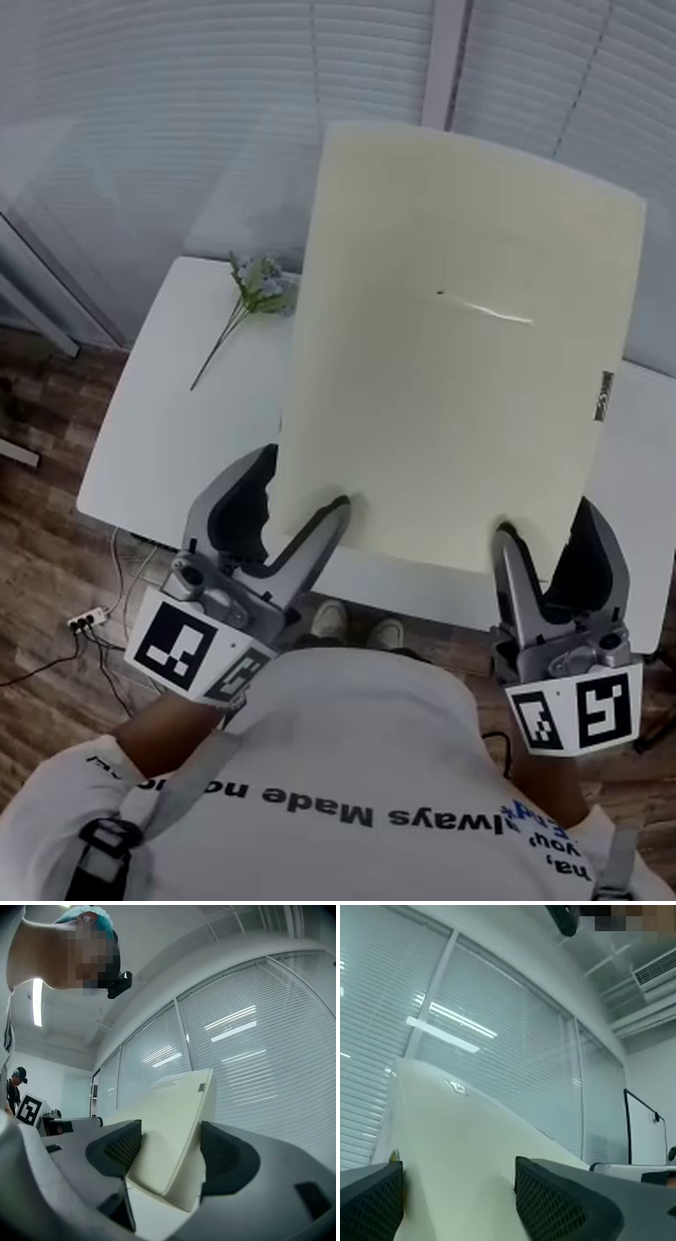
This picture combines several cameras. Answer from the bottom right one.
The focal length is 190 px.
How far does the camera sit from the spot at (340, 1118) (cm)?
About 37.8 cm
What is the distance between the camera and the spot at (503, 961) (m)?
About 1.084 m
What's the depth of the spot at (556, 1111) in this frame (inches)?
About 41.2 in
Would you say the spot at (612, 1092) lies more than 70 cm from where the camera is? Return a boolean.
True
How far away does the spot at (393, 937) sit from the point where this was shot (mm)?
About 628 mm
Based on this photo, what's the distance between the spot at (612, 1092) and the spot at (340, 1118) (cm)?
About 197.3 cm
